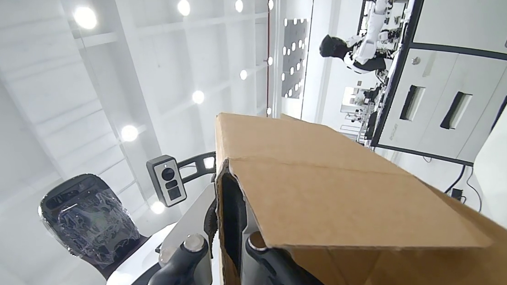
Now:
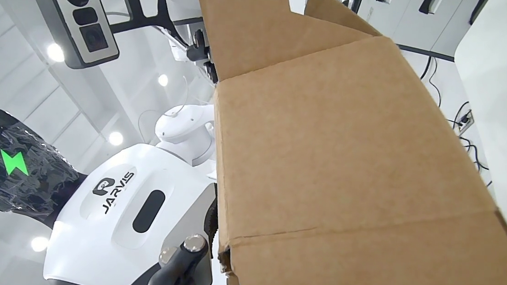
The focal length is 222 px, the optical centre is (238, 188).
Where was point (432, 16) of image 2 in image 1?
[453, 130]
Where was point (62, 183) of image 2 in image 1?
[127, 240]
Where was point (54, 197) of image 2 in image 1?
[117, 250]
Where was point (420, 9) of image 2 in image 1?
[442, 125]
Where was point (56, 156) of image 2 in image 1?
[128, 217]
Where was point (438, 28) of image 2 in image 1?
[461, 140]
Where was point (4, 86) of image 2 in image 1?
[82, 152]
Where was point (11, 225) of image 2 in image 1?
[42, 273]
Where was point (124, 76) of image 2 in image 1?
[178, 156]
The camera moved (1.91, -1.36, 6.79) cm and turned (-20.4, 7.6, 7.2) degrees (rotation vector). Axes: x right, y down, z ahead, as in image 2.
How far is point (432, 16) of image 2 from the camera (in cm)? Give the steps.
Same point in image 1: (453, 130)
Lens distortion: too large to triangulate
Depth ≈ 56.2 cm
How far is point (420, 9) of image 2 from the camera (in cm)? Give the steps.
Same point in image 1: (442, 125)
Lens distortion: too large to triangulate
Depth ≈ 56.0 cm
